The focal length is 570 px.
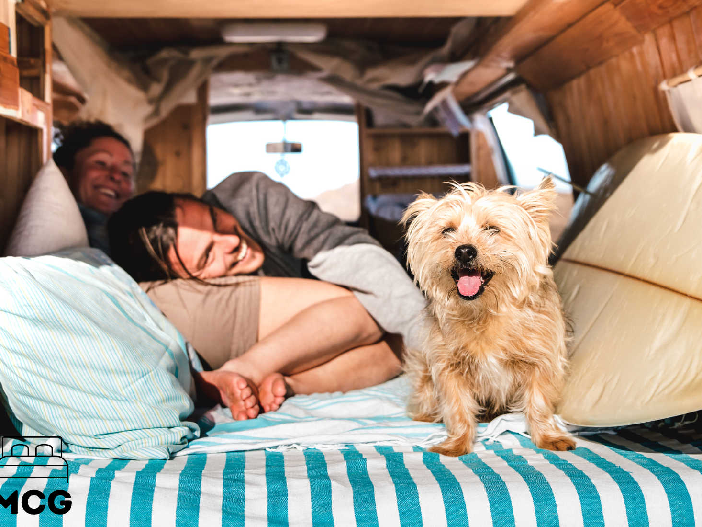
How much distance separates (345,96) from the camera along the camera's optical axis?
5094mm

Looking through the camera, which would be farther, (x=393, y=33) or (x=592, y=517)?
(x=393, y=33)

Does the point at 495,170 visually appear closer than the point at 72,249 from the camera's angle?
No

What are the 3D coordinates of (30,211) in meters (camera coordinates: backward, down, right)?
(-1.95, -0.18, -1.09)

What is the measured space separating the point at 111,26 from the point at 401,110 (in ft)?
7.45

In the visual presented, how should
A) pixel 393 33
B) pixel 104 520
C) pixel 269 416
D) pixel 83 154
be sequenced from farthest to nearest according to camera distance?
1. pixel 393 33
2. pixel 83 154
3. pixel 269 416
4. pixel 104 520

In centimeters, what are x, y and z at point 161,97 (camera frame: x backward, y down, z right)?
(-438, -127, -144)

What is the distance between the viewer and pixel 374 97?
179 inches

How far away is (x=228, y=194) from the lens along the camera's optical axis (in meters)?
2.95

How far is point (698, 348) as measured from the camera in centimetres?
137

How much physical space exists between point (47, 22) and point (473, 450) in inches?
84.7

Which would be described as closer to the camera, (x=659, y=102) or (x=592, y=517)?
(x=592, y=517)

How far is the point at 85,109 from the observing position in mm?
3840

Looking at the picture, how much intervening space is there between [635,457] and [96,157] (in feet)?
10.3

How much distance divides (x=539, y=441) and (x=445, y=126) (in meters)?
3.72

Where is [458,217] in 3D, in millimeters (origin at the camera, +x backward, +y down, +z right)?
(-1549, -124, 291)

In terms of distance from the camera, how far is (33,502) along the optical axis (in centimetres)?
121

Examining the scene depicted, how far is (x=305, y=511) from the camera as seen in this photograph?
1220 mm

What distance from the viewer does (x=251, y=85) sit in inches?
196

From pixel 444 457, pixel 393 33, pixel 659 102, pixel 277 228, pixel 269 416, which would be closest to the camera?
pixel 444 457

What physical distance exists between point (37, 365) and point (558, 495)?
4.14 feet

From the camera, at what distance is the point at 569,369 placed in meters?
1.65

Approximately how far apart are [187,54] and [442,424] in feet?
12.4
